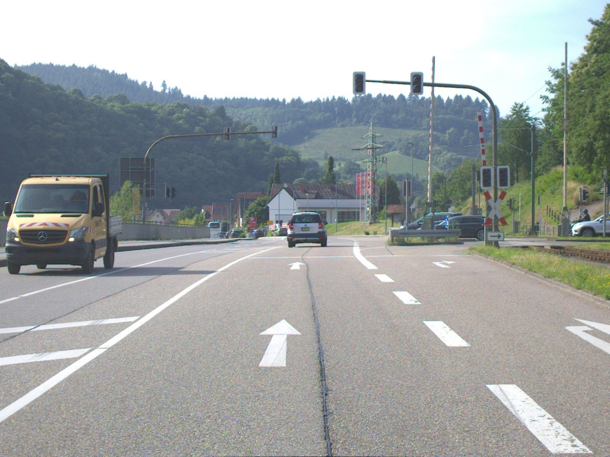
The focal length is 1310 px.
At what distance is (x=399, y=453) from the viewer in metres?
7.86

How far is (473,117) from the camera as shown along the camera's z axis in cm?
4616

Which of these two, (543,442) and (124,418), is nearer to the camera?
(543,442)

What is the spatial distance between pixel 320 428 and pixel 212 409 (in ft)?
3.37

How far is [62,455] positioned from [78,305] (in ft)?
38.0

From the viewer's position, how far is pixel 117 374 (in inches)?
446

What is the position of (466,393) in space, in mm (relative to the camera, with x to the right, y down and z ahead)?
(1279, 1299, 10353)

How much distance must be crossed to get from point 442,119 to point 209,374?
51.4 m

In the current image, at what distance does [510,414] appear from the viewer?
30.8 feet

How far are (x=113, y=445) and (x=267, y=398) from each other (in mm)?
2114

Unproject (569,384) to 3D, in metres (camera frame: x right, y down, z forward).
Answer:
(2.19, 1.28, 10.79)

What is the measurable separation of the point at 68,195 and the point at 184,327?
18.3 meters

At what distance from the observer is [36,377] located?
1118cm

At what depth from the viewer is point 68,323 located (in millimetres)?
16305

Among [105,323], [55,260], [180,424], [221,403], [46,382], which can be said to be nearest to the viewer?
[180,424]

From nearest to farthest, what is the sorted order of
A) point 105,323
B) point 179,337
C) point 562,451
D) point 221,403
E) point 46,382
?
point 562,451 → point 221,403 → point 46,382 → point 179,337 → point 105,323

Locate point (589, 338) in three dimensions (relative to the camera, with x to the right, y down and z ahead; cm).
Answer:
(315, 121, 1447)

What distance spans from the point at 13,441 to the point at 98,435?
536 millimetres

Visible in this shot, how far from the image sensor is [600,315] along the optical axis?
17208 mm

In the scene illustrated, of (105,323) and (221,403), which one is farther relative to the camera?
(105,323)

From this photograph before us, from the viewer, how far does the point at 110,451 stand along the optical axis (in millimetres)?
7876

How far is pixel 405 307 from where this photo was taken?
18.7 m

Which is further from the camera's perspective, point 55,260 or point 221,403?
point 55,260
